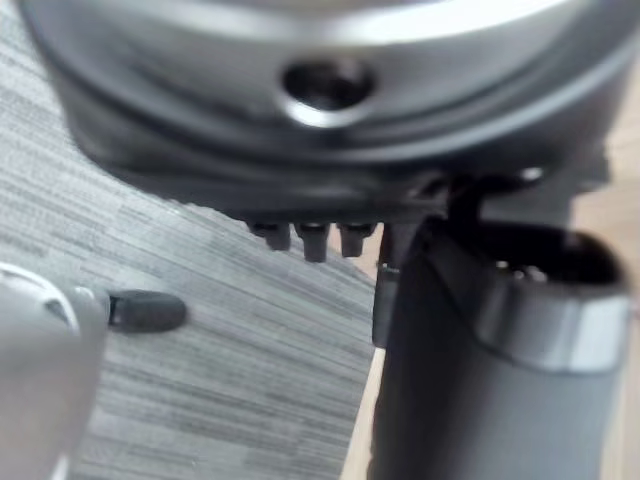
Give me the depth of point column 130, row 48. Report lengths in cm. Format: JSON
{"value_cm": 5.0}

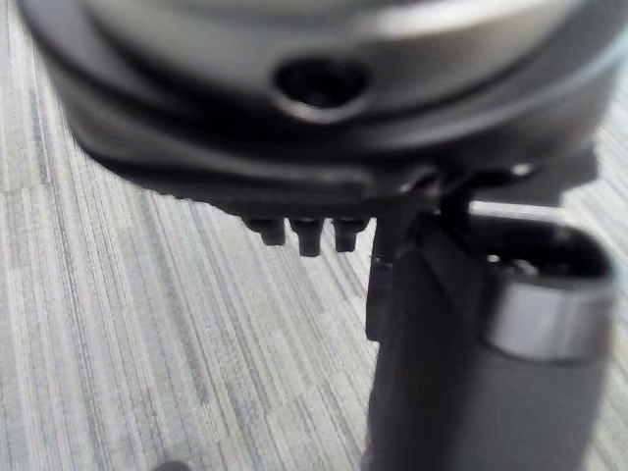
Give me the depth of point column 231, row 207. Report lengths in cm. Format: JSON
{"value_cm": 6.1}

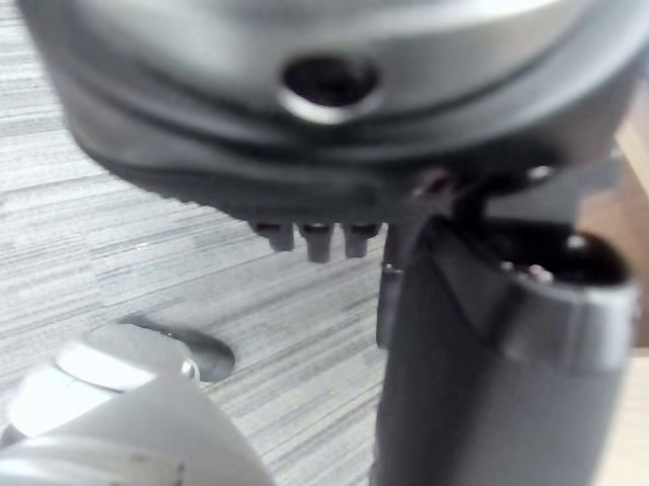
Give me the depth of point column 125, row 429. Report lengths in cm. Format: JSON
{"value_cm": 17.2}

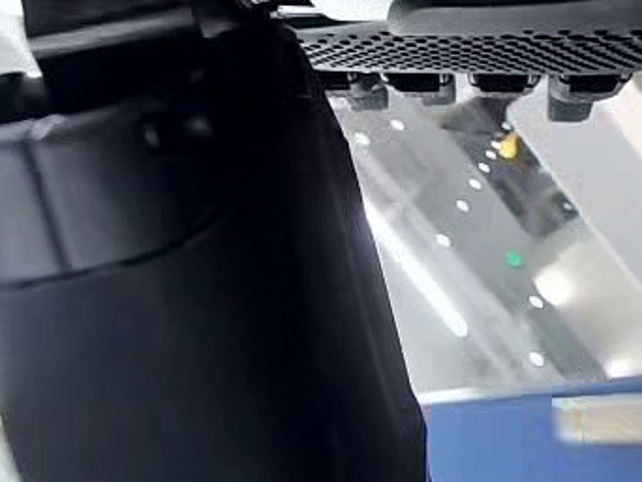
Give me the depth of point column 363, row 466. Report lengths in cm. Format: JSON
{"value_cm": 7.0}

